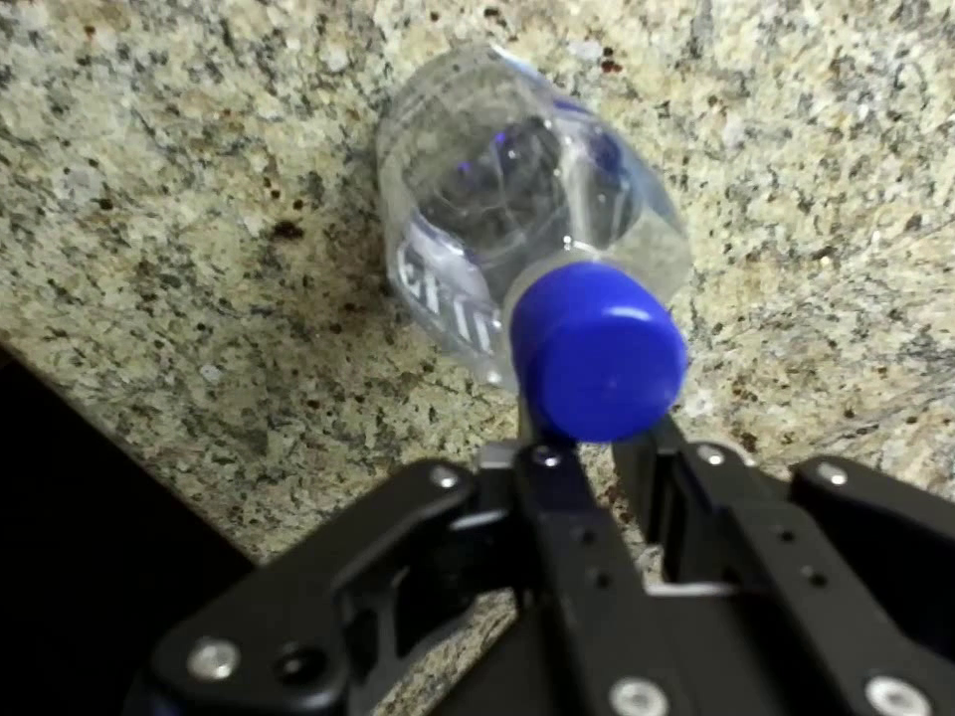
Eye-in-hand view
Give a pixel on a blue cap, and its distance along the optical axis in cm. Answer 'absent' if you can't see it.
<612, 377>, 12.4 centimeters
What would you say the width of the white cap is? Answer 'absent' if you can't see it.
absent
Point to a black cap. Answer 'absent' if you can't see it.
absent
